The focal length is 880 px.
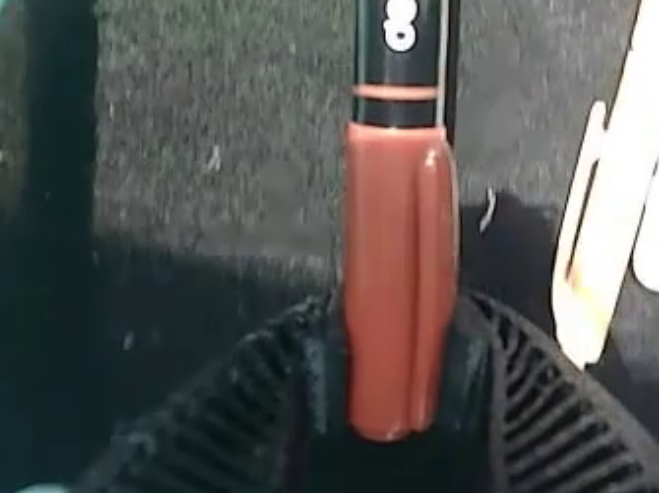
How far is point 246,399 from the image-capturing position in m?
0.109

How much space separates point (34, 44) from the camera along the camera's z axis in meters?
0.177

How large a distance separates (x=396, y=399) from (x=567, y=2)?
8.4cm

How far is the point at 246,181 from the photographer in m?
0.180

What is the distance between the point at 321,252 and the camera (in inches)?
7.16

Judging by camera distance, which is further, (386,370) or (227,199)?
(227,199)

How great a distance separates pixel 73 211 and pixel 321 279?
51 millimetres

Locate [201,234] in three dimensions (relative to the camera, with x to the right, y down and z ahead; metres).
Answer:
(-0.026, -0.003, 0.185)

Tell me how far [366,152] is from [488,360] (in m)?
0.033

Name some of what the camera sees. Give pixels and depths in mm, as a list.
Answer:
- pen (402, 16): 122 mm

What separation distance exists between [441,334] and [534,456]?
32mm

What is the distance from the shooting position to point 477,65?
16.6 centimetres

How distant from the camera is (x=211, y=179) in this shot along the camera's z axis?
18.1 centimetres

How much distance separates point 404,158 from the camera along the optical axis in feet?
0.405

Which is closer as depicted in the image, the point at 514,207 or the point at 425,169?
the point at 425,169

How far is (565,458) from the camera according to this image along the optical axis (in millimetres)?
95

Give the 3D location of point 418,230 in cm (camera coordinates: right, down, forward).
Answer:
(1.2, -0.2, 12.4)

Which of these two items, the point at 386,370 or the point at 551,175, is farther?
the point at 551,175
